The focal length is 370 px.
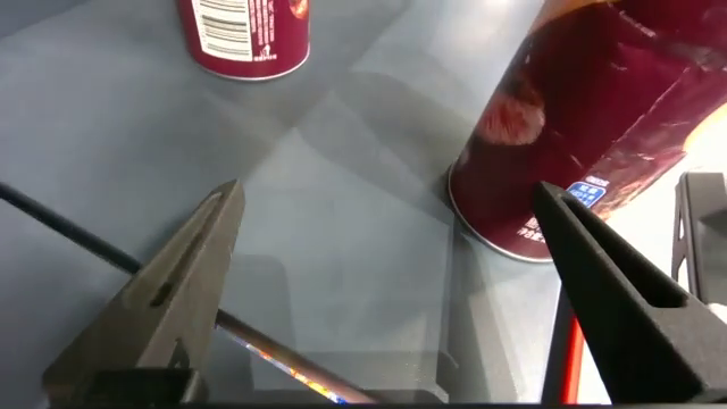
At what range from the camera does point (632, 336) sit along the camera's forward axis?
0.081m

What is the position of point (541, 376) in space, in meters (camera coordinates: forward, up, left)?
(0.130, -0.057, -0.062)

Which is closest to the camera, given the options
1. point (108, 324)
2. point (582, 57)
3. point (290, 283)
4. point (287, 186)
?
point (108, 324)

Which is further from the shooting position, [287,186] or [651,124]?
[287,186]

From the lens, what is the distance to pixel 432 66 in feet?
0.751

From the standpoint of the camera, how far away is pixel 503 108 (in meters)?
0.128

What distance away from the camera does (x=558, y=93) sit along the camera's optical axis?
10.7cm

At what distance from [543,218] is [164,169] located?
14.9 centimetres

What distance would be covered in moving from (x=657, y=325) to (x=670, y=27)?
0.065 meters

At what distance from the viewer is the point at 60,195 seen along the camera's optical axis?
0.146 m

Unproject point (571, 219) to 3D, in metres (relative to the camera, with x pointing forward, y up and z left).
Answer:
(0.104, -0.002, -0.058)

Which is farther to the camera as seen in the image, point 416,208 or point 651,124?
point 416,208

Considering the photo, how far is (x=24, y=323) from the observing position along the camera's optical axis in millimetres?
119

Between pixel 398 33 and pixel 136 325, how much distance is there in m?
0.232

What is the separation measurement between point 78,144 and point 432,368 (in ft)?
0.558

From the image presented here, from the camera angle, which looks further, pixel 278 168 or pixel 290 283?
pixel 278 168

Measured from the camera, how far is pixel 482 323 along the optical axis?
0.138 meters

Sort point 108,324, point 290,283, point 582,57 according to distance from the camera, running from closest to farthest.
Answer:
1. point 108,324
2. point 582,57
3. point 290,283

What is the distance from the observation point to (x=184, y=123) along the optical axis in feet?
0.577

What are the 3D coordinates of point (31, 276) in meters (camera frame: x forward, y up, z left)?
(0.127, -0.022, 0.112)

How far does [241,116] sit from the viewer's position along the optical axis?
0.183 m

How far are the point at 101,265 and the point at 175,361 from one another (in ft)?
0.256

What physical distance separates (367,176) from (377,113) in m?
0.045
